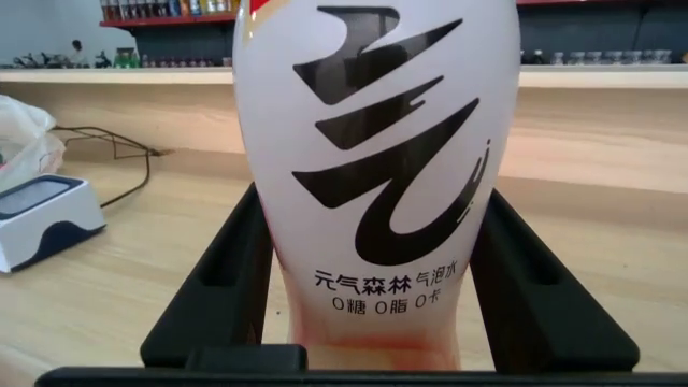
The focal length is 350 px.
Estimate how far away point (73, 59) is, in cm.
334.8
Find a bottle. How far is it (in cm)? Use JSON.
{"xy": [369, 168], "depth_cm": 7.2}
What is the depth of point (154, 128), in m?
0.781
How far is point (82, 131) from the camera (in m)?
0.857
